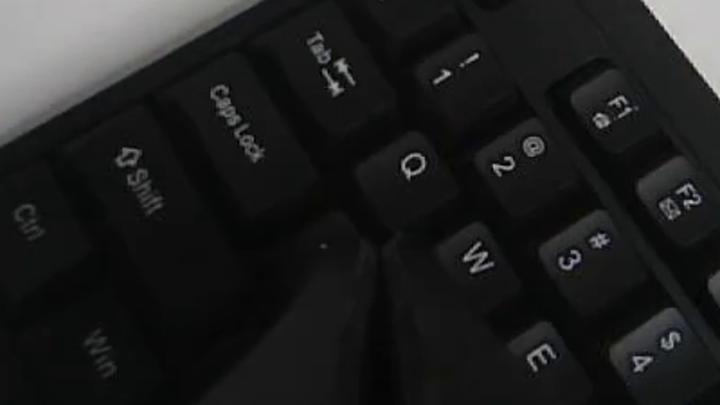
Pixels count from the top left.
> Tell me if the keyboard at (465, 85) is further right than the fingers.
A. Yes
B. No
A
> In the direction the fingers point, how far is the keyboard ahead of the jaws?
A. 9 centimetres
B. 37 centimetres
C. 19 centimetres
D. 5 centimetres
D
